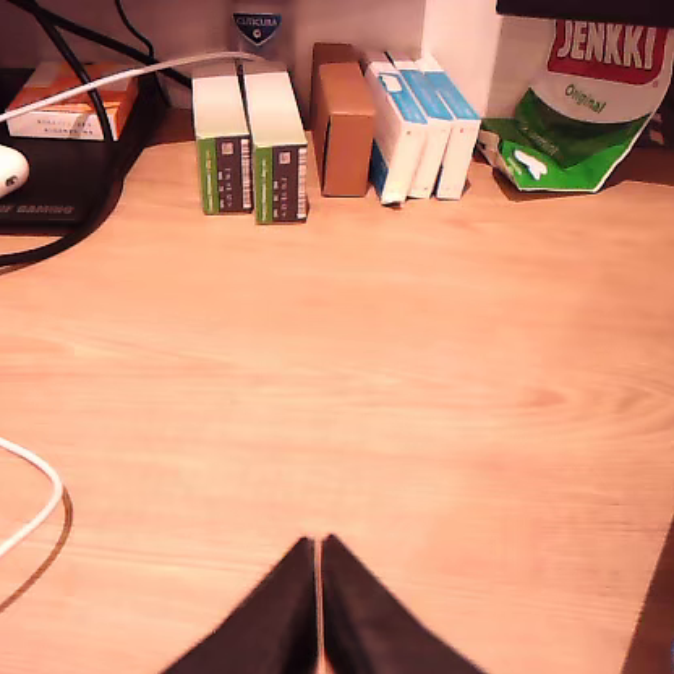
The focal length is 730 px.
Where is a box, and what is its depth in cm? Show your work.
Pixel: (219, 114)
Opposite edges: (197, 140), (248, 135)
Size in the image = √((248 − 197)² + (140 − 135)²) = 51 px
Real size ≈ 3.0 cm
Distance = focal length × real size ÷ size in the image = 730 × 3.0 ÷ 51 = 42.9 cm
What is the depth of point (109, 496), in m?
0.281
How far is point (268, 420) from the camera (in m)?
0.315
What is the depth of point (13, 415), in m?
0.313
